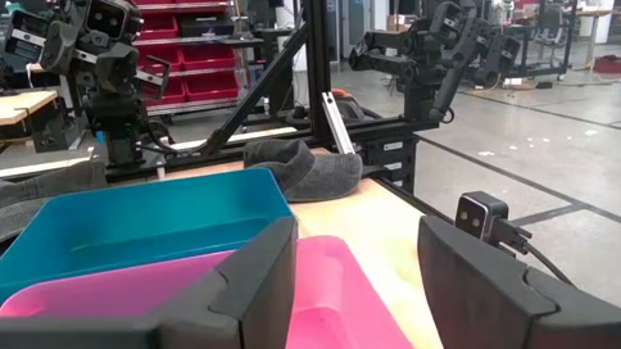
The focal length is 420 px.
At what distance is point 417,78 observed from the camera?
862 mm

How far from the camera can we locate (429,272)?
95 mm

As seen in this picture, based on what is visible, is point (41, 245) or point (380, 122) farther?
point (380, 122)

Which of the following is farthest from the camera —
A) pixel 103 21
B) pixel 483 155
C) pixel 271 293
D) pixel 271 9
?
pixel 271 9

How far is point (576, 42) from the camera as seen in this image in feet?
14.737

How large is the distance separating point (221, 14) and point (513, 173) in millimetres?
2706

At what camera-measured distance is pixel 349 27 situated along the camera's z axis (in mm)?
4701

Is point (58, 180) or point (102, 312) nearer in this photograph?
point (102, 312)

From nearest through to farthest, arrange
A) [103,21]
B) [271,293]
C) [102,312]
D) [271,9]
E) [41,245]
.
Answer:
[271,293] < [102,312] < [41,245] < [103,21] < [271,9]

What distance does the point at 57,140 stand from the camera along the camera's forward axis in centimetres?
198.8

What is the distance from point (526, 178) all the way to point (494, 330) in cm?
292.5

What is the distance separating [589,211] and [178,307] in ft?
8.803

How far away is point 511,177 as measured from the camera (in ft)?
8.807

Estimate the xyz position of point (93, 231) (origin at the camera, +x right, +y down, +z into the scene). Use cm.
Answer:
(-26.0, 6.8, 50.4)

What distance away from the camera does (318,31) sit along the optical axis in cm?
75.4

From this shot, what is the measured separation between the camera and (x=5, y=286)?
1.093 ft

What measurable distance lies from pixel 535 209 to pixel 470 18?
195.2 cm

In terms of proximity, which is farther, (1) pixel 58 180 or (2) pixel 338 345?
(1) pixel 58 180

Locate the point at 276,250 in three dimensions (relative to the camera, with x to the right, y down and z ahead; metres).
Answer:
(-0.007, 0.015, 0.084)

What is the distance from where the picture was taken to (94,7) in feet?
1.720

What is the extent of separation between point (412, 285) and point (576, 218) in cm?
221.2

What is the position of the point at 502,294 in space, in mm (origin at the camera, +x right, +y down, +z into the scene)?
(31, 19, 66)

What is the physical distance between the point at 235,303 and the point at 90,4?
57.7 centimetres
